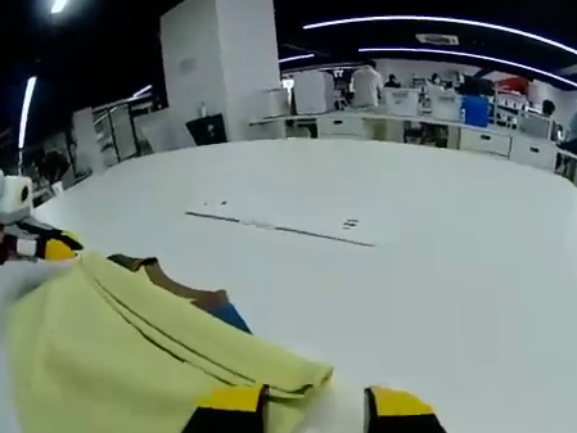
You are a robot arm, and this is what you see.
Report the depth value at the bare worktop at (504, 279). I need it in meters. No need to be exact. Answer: 0.18 m or so.
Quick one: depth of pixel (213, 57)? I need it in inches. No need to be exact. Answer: 94 in.
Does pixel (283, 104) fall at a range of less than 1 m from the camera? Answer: no
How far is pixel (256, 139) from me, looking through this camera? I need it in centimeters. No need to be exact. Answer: 290 cm.
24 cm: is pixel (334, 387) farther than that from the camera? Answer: no
